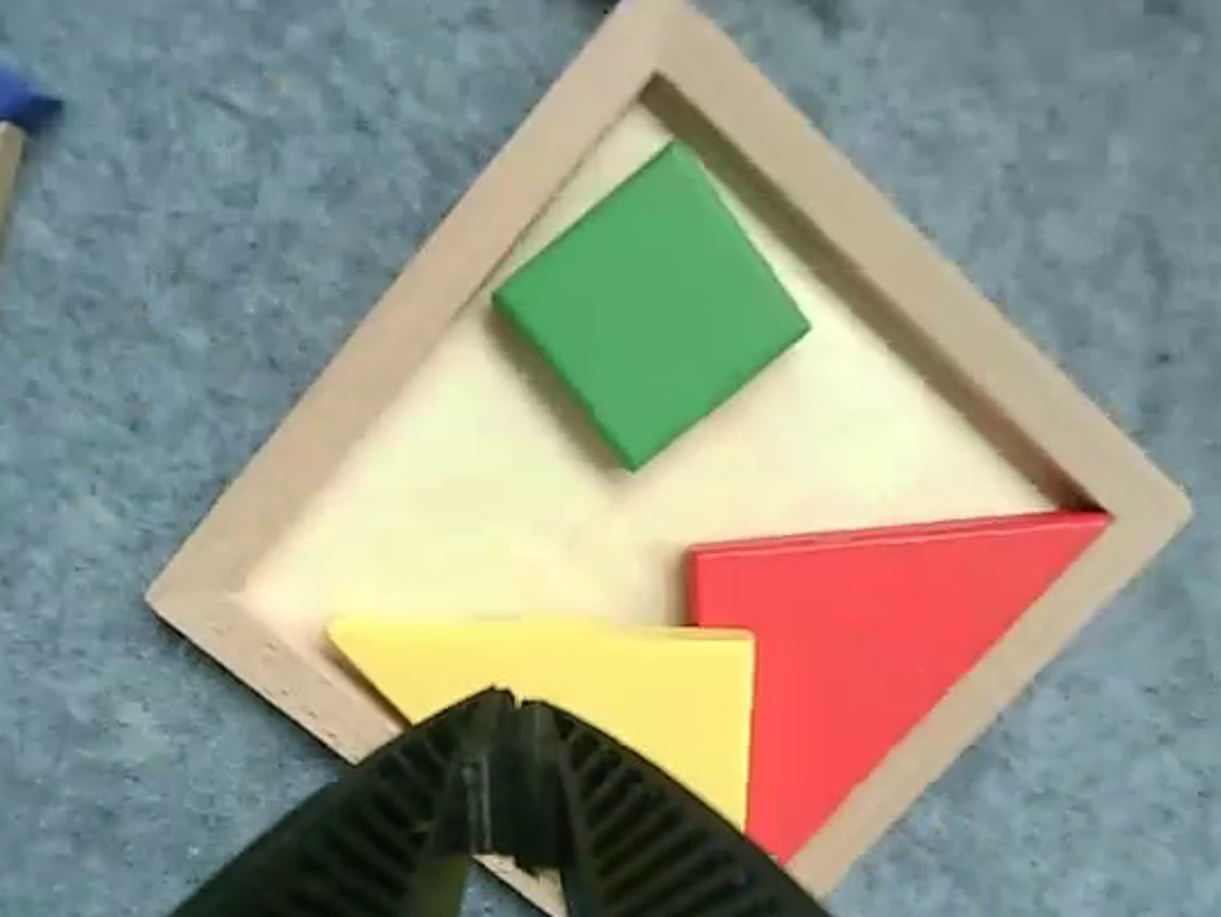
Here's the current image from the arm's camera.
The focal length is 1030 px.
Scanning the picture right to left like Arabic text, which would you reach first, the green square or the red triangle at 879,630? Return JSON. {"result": "the red triangle"}
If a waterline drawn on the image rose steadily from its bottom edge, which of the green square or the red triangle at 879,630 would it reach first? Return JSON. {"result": "the red triangle"}
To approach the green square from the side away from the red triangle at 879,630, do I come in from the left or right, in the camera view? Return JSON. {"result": "left"}
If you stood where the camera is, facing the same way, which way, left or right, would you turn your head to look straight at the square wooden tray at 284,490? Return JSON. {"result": "left"}
